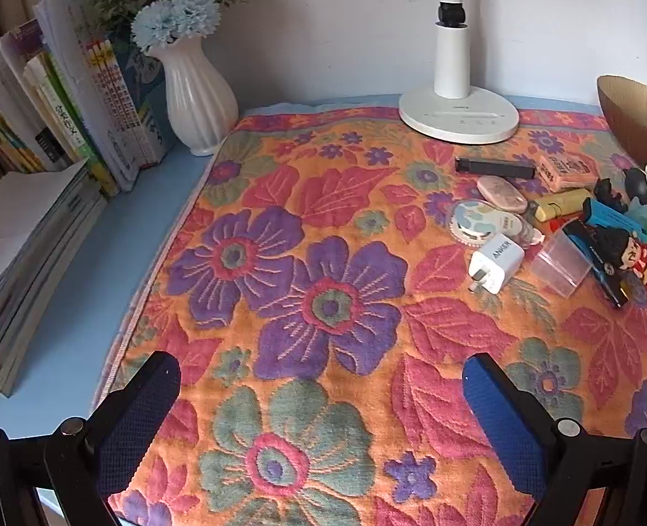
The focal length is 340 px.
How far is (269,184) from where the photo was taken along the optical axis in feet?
1.066

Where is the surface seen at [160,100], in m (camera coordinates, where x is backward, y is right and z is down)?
(-0.416, -0.241, -0.240)

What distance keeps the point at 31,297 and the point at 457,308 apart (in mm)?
410

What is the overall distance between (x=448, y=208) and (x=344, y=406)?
186 mm

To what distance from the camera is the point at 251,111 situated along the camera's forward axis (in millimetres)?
429

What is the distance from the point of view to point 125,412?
68 mm

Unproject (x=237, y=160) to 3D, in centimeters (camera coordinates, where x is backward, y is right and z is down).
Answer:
(-37.1, -10.0, -11.8)

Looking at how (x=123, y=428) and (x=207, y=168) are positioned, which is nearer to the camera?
(x=123, y=428)

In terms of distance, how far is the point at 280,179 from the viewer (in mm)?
328

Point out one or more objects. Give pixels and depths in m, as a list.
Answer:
- white vase (200,100): 0.361 m

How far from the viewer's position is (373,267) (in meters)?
0.244

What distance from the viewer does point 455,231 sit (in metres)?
0.245

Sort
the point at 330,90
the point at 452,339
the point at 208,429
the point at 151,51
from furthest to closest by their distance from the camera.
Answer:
the point at 330,90, the point at 151,51, the point at 452,339, the point at 208,429

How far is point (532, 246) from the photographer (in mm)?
231

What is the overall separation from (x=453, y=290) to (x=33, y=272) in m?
0.412

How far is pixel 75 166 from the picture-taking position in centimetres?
33.7

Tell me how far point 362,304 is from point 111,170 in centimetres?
37.3

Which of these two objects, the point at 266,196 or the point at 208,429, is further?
the point at 266,196
